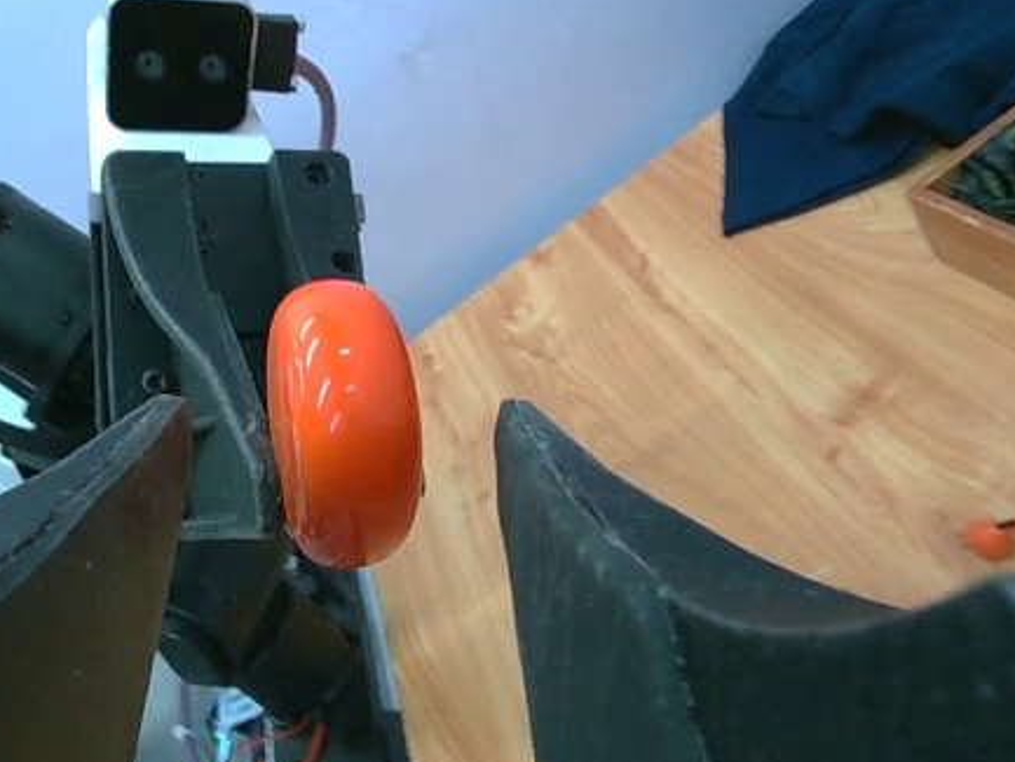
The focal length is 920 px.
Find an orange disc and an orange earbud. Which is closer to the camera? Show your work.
Orange disc: pixel (343, 392), depth ≈ 16.4 cm
Orange earbud: pixel (988, 538), depth ≈ 35.0 cm
Comparison: 16.4 < 35.0
Closer to the camera: orange disc
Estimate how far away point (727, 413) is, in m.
0.490
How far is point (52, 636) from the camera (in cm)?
8.9
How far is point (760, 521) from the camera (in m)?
0.429
